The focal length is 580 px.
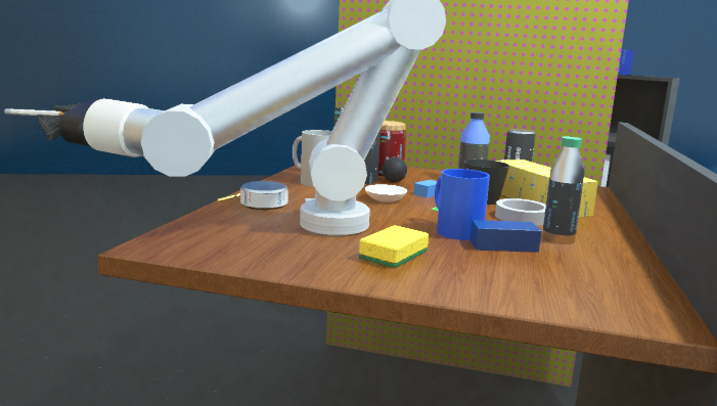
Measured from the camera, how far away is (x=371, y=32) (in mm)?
828

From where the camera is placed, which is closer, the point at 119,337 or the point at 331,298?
the point at 331,298

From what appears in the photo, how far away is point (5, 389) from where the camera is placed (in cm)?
162.4

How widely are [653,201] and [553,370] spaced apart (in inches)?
37.63

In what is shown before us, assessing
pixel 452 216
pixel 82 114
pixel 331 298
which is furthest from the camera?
pixel 452 216

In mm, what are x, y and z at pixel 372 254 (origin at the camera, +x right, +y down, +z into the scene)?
(20, 70, 793)

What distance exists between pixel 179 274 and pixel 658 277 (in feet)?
2.13

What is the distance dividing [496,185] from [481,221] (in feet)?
0.83

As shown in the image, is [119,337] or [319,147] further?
[119,337]

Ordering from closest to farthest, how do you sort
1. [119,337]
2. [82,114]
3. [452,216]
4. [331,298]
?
[331,298] < [82,114] < [452,216] < [119,337]

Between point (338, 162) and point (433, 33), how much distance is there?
0.781ft

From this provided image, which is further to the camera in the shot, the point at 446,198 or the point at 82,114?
the point at 446,198

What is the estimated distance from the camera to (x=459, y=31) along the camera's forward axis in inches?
62.37

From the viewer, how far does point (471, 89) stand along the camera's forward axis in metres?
1.61

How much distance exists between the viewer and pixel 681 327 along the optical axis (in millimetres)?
638

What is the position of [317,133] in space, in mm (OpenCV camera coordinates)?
(-89, -153, 1264)

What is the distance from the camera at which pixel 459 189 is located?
0.89m

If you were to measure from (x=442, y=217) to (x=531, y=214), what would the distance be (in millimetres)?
188

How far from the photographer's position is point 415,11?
831mm

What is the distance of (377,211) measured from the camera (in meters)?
1.05

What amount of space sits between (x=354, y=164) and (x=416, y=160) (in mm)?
846

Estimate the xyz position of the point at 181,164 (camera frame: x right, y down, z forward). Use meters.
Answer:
(-0.228, -0.050, 0.750)

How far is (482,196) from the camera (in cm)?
90.1
